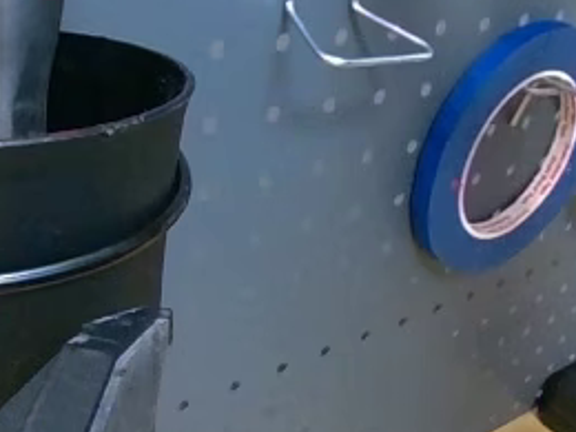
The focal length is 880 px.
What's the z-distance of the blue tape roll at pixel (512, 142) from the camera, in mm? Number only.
394
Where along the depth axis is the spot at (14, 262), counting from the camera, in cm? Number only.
14.0
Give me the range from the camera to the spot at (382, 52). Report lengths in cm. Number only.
32.1
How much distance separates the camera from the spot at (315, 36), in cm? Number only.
29.9
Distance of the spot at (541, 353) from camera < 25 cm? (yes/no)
No.
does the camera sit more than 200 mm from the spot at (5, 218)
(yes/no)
No.
